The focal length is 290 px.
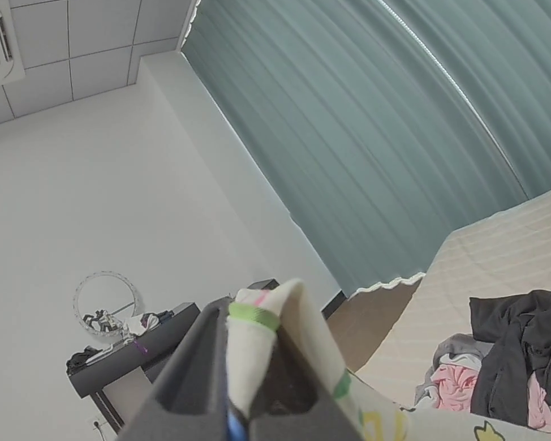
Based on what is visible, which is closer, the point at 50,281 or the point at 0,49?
the point at 0,49

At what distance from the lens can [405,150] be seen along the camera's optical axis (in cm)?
163.5

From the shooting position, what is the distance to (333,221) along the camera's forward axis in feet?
7.674

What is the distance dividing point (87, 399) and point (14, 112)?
8.159 feet

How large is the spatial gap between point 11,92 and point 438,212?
3.286m

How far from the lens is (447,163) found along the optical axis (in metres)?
1.501

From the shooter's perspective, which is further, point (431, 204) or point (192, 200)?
point (192, 200)

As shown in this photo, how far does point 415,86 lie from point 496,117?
44.3cm

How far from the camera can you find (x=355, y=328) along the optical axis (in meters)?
2.147

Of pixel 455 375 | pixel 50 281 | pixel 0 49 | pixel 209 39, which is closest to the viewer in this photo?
pixel 455 375

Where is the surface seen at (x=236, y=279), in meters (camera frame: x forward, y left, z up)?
(2.617, 0.331, -0.530)

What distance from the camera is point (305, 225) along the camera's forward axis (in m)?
2.587

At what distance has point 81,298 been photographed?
1.962m

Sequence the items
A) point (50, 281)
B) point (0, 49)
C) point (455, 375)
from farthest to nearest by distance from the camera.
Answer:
point (50, 281) > point (0, 49) > point (455, 375)

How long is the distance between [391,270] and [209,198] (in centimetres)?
157.6

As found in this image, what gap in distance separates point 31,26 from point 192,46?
1.510 m

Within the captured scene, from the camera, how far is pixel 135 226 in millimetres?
2308

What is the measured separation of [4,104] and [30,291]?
1605mm

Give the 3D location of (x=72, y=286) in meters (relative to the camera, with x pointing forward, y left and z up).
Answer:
(1.946, 1.516, -0.580)

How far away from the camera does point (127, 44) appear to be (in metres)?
2.070

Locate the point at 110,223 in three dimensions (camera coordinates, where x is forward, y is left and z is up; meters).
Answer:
(2.210, 1.349, -0.077)

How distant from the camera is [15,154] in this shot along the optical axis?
1.893m

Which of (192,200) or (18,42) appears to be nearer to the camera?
(18,42)
